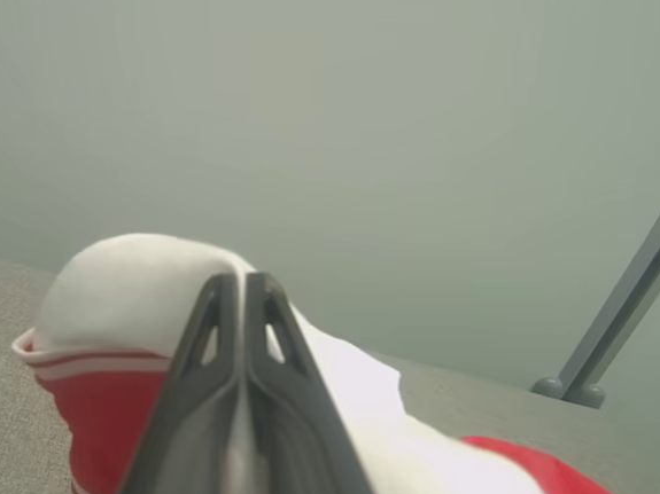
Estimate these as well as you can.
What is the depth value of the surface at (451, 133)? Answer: ~68.4 cm.
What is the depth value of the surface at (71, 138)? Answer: ~61.8 cm.
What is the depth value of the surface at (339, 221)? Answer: ~71.3 cm.
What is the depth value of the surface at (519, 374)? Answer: ~85.3 cm.
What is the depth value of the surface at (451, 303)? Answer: ~78.7 cm.
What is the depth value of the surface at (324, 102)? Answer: ~64.6 cm.
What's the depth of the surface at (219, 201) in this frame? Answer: ~67.8 cm.
